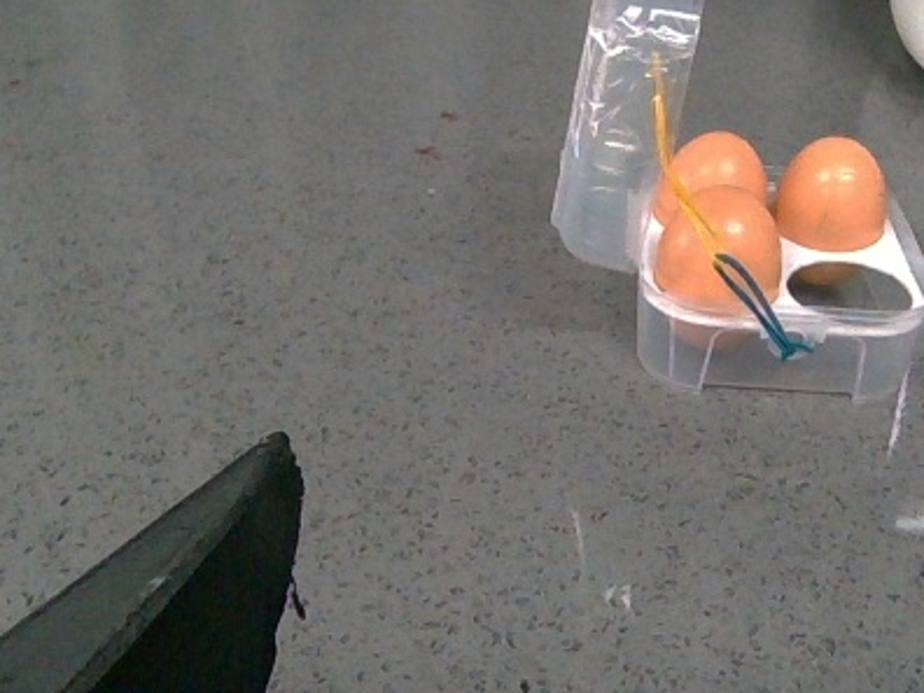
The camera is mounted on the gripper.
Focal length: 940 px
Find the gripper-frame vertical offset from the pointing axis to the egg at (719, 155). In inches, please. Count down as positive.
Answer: 2.5
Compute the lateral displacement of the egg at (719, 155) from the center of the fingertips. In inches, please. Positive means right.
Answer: 1.4
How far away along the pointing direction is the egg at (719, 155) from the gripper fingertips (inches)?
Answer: 9.4
